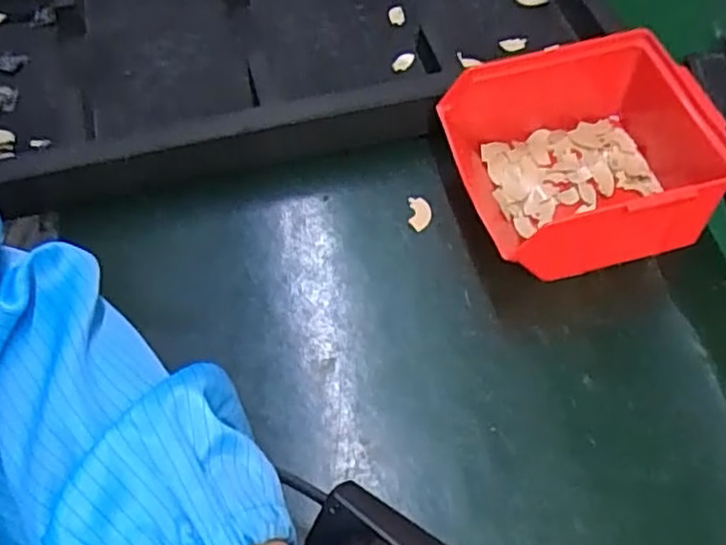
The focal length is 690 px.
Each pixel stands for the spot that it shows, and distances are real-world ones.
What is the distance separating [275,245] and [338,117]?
88mm

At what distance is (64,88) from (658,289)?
395 millimetres

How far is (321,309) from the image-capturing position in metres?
0.387

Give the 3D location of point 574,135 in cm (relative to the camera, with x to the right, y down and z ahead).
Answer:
(13.7, -8.9, 44.7)

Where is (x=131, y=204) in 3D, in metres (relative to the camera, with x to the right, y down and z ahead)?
(-0.141, -0.041, 0.428)

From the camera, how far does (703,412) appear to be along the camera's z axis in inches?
13.62

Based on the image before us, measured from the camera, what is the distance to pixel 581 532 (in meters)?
0.318

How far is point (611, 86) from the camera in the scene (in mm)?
431

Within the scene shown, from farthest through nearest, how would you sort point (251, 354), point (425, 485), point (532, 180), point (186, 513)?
point (532, 180), point (251, 354), point (425, 485), point (186, 513)

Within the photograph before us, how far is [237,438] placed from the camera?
0.865 ft

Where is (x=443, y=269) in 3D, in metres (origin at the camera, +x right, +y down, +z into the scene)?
(0.046, -0.002, 0.399)

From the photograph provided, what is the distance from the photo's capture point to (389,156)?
45.1cm

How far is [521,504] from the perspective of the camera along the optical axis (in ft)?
1.073

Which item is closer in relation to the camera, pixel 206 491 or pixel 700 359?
pixel 206 491

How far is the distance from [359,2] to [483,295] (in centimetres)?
25.3

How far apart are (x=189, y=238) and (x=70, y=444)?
0.180 metres

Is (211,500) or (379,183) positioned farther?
(379,183)

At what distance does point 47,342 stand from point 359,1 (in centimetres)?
35.5

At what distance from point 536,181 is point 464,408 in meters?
0.158

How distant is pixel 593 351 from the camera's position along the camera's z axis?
0.369 m

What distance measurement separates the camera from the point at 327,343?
0.375 meters

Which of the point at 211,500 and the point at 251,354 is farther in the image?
the point at 251,354

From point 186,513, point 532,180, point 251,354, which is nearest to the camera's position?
point 186,513
